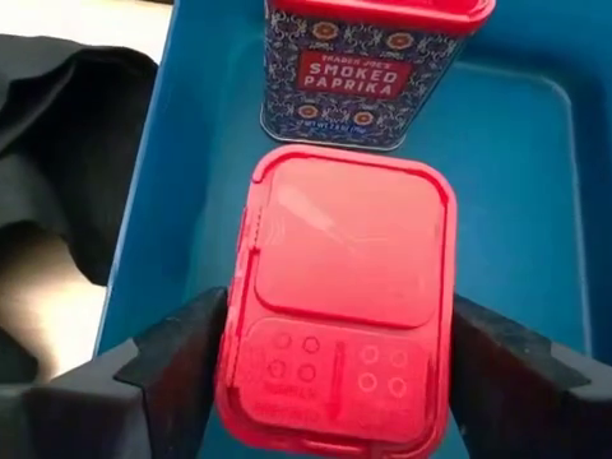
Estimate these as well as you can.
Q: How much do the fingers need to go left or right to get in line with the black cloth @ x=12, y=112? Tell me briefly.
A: That's 10.7 centimetres to the left.
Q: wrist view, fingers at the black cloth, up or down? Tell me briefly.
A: Up in the wrist-cam view.
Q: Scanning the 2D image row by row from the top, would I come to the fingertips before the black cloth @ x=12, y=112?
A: No.
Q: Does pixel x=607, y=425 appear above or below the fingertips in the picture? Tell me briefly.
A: Pixel x=607, y=425 appears below the fingertips in the picture.
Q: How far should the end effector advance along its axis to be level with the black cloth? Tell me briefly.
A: Around 5.2 centimetres to go.
